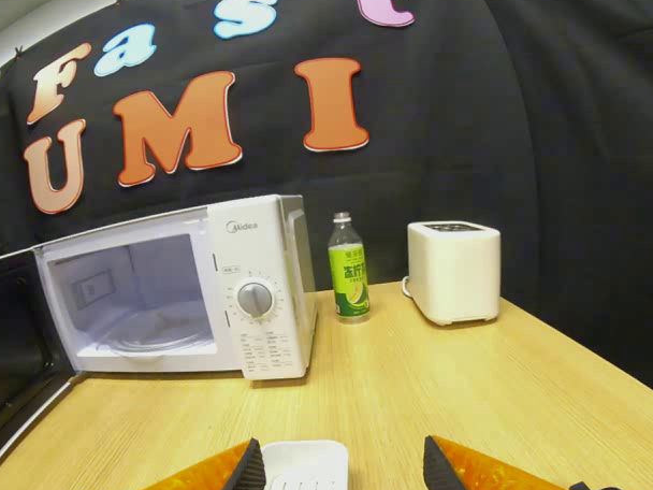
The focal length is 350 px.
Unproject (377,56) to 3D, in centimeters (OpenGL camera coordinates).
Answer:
(12.3, 55.9, -74.8)

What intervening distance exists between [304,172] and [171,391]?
602mm

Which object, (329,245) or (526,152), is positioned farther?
(526,152)

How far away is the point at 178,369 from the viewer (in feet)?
1.395

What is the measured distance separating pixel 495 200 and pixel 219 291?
70.8cm

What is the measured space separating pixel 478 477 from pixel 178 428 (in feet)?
1.110

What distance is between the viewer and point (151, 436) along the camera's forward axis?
282 millimetres

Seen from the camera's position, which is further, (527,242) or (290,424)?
(527,242)

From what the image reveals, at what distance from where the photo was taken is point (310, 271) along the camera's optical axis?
60.5 centimetres

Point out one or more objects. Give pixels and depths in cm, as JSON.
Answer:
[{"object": "green bottle", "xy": [348, 269], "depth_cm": 56.4}, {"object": "table", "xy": [507, 392], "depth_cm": 29.4}, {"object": "white tray", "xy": [303, 484], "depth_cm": 19.8}, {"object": "white microwave", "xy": [265, 285], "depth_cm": 36.4}, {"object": "white toaster", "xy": [453, 272], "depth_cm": 46.5}]

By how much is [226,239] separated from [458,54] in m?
0.835

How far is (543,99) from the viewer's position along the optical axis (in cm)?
69.2

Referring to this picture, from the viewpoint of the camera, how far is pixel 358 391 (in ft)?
1.153

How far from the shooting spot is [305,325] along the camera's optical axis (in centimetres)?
43.4

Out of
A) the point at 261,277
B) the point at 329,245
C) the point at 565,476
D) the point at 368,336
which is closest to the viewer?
the point at 565,476

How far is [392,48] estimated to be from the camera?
29.29 inches

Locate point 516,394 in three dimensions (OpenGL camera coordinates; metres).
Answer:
(0.200, -0.171, -0.284)

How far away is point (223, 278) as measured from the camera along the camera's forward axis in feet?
1.197
